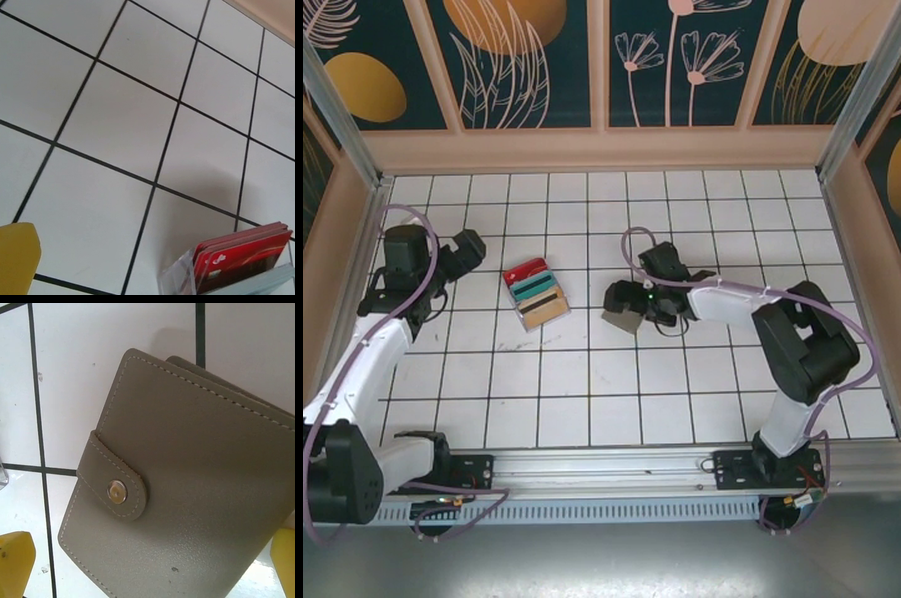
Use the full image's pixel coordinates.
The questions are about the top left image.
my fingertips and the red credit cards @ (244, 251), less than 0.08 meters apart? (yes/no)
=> No
